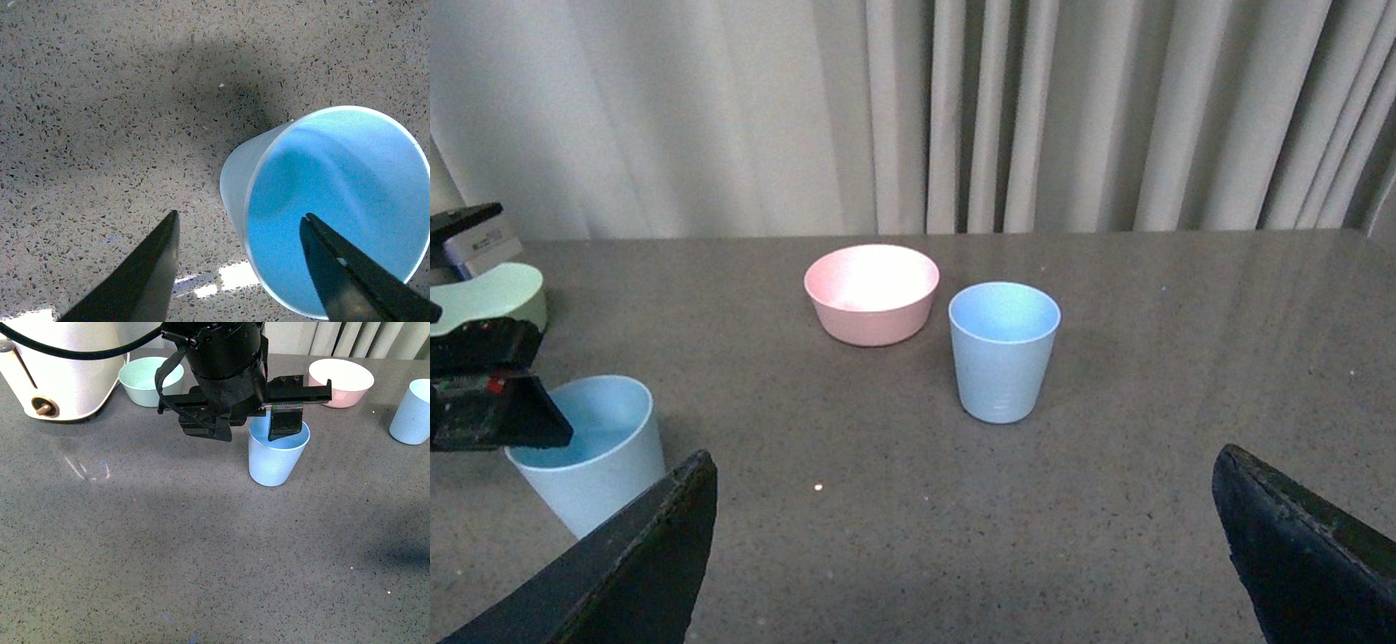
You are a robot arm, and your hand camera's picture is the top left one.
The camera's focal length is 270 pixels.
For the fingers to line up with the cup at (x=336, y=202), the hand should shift 5.6 cm right.
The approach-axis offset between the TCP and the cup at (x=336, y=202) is 3.5 cm.
